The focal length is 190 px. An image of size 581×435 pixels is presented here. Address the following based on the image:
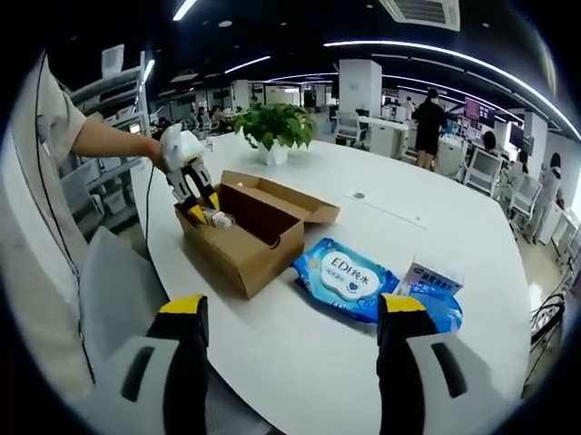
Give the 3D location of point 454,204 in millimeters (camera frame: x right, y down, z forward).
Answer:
(646, -39, 553)

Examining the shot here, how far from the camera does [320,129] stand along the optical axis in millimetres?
4657

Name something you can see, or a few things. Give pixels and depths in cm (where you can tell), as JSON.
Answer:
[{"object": "white tabletop", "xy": [471, 245]}, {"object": "blue wipes pack", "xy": [350, 279], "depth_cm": 29.9}]

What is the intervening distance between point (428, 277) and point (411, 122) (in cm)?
304.6

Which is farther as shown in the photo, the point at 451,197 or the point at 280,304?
the point at 451,197

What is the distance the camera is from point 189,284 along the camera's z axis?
13.06 inches

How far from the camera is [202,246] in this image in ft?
1.177

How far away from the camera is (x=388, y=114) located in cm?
443.0

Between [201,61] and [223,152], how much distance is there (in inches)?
197.57

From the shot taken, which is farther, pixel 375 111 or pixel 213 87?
pixel 213 87

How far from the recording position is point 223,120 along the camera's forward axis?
501.9 cm

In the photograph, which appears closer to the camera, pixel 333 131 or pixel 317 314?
pixel 317 314

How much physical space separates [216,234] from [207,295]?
18.3cm

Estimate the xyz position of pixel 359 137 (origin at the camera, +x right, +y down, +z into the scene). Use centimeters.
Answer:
(120.5, -135.5, 302.0)

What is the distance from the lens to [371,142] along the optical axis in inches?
113.45

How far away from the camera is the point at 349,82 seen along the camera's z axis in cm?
442.8

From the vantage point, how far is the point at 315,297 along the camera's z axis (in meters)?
0.288

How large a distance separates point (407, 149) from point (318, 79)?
4296 mm
